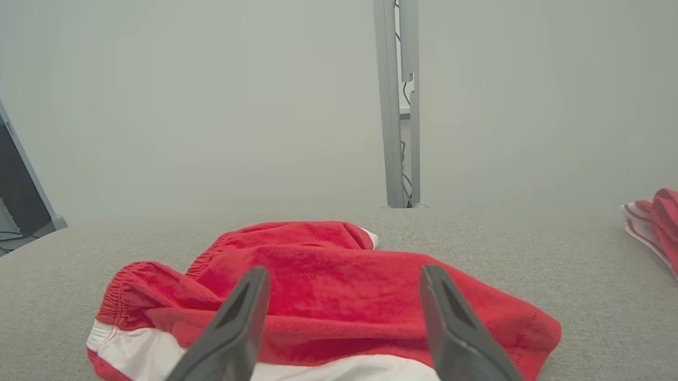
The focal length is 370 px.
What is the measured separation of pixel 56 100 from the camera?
892 mm

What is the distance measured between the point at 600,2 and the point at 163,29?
783 mm

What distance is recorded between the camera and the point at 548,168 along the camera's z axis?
0.713 metres

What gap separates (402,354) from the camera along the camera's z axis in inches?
7.65

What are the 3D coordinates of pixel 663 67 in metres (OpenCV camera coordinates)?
(0.527, -0.200, 0.620)

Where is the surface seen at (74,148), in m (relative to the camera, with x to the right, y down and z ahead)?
(-0.654, -0.103, 0.932)

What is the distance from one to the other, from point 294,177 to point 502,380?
783mm

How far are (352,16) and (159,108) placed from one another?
460 mm

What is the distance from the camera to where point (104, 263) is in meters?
0.441

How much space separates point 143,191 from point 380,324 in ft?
2.940

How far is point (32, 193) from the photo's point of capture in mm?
1462

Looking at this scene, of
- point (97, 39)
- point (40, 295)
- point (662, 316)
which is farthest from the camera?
point (97, 39)

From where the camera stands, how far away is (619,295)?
10.44 inches

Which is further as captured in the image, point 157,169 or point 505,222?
point 157,169

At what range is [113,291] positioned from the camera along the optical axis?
0.247 meters

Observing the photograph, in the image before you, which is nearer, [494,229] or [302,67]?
[494,229]

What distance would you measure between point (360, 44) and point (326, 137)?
0.597 ft

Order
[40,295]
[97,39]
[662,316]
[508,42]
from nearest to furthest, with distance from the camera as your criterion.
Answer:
[662,316]
[40,295]
[508,42]
[97,39]

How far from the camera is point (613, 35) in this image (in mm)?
627

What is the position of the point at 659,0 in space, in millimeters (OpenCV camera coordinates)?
(494, -294, 598)

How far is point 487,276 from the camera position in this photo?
1.001ft

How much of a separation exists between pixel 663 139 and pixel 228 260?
0.763 meters

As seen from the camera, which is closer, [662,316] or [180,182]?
[662,316]
